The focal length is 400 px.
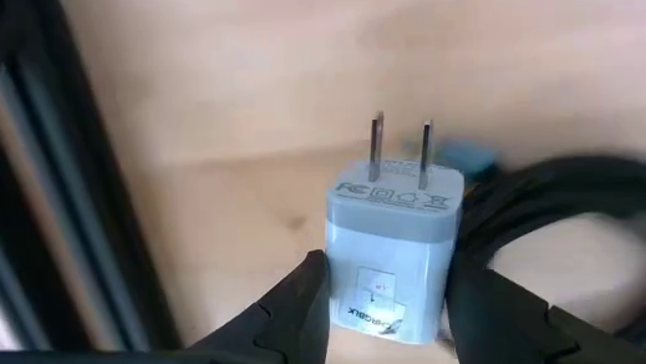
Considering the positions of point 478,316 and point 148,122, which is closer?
point 478,316

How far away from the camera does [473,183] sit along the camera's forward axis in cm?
13.3

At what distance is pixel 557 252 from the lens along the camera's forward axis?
13.9 centimetres

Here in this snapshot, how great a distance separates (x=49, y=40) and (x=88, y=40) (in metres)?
0.012

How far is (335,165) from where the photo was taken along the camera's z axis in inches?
5.77

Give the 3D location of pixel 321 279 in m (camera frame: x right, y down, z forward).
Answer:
(0.000, 0.021, 0.085)

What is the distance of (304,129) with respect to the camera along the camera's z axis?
0.145 metres

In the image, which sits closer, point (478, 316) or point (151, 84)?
point (478, 316)

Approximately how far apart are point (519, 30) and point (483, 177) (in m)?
0.046

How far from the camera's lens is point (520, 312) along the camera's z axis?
0.068 meters

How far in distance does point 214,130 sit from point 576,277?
143 millimetres

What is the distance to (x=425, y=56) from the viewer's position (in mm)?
127

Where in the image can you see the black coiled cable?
[610, 220]

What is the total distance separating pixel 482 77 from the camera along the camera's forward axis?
0.126 metres

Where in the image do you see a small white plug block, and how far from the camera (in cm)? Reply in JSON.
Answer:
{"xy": [391, 251], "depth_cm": 9.1}

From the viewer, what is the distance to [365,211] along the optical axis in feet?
0.296

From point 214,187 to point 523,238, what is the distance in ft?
0.386

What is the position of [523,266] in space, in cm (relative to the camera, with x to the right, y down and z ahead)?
(7.3, 3.1, 14.3)

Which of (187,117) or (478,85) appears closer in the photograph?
(478,85)
